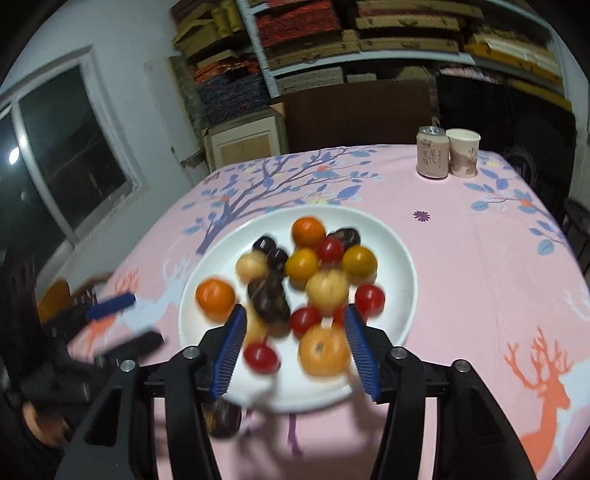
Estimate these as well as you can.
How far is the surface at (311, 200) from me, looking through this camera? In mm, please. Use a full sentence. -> From where the picture was taken, the surface at (311, 200) is about 398 mm away.
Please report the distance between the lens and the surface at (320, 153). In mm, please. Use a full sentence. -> In this image, the depth of the surface at (320, 153) is roughly 544 mm.
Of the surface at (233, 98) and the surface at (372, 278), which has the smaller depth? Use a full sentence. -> Between the surface at (233, 98) and the surface at (372, 278), the one more in the foreground is the surface at (372, 278).
